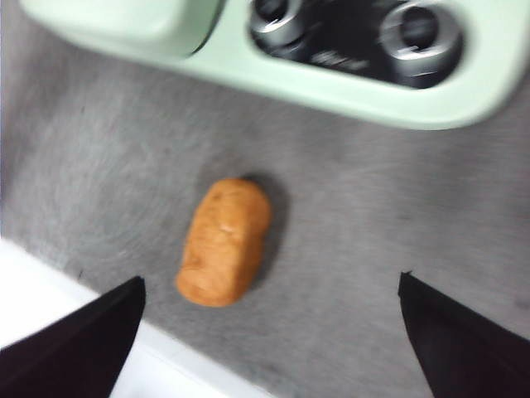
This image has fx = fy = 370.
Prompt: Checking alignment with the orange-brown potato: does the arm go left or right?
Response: left

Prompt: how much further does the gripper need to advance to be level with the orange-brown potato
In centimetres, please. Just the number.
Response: 11.5

